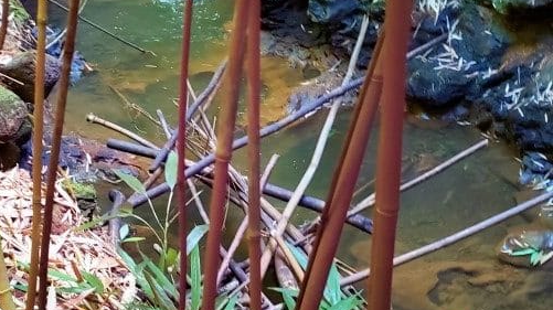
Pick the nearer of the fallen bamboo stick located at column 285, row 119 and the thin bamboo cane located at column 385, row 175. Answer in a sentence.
When the fallen bamboo stick located at column 285, row 119 and the thin bamboo cane located at column 385, row 175 are compared by distance to the camera, the closer is the thin bamboo cane.
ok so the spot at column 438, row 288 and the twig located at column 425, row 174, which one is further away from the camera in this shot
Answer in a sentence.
Of the spot at column 438, row 288 and the twig located at column 425, row 174, the one with the larger depth is the spot at column 438, row 288.
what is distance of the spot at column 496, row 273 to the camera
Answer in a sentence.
Along the camera's viewing axis, the spot at column 496, row 273 is 3.0 meters out.
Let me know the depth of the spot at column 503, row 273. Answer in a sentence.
The spot at column 503, row 273 lies at roughly 3.0 meters from the camera.
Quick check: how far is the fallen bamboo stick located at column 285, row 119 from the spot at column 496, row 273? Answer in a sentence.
The straight-line distance between the fallen bamboo stick located at column 285, row 119 and the spot at column 496, row 273 is 0.8 meters.
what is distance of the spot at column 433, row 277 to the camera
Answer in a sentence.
Along the camera's viewing axis, the spot at column 433, row 277 is 2.9 meters out.
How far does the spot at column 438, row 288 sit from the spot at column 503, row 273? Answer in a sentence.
As the crow flies, the spot at column 503, row 273 to the spot at column 438, row 288 is 0.2 meters.
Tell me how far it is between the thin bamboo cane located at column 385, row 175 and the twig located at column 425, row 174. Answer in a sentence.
The straight-line distance between the thin bamboo cane located at column 385, row 175 and the twig located at column 425, row 174 is 1.4 meters.
